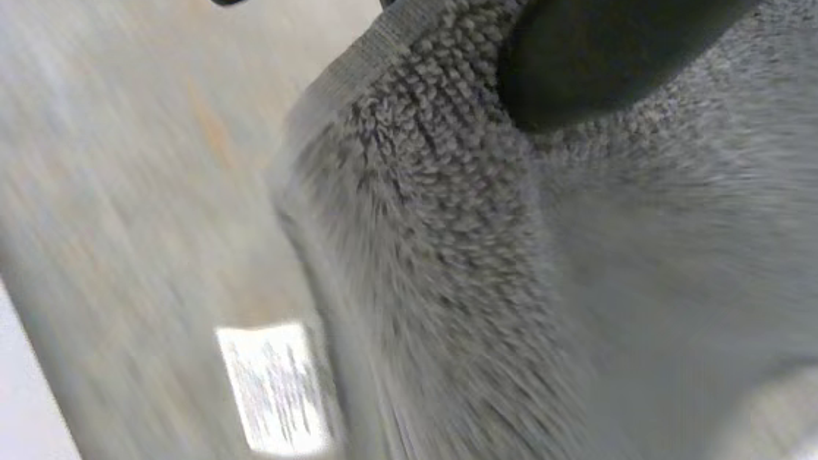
Question: Grasp planning: width of the white label seen at (277,388)? Use a full sentence.
Answer: The span of the white label seen at (277,388) from edge to edge is 7.8 centimetres.

Question: Determine the length of the white label seen at (277,388). Use a full sentence.
Answer: In the real world, the longest dimension of the white label seen at (277,388) is about 12.2 centimetres.

